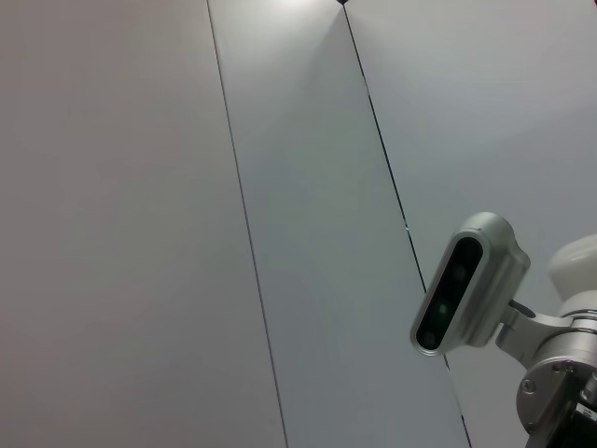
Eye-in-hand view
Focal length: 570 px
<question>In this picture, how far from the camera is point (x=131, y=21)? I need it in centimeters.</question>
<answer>66.0 cm</answer>
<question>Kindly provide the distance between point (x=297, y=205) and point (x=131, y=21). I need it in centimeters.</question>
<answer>29.2 cm</answer>
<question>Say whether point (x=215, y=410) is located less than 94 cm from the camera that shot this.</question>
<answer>yes</answer>
